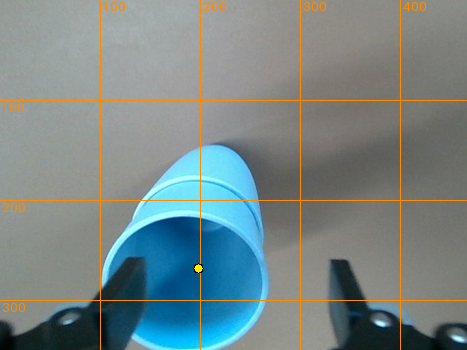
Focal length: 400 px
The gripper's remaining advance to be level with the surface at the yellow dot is eight centimetres.
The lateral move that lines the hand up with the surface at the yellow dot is three centimetres to the left.
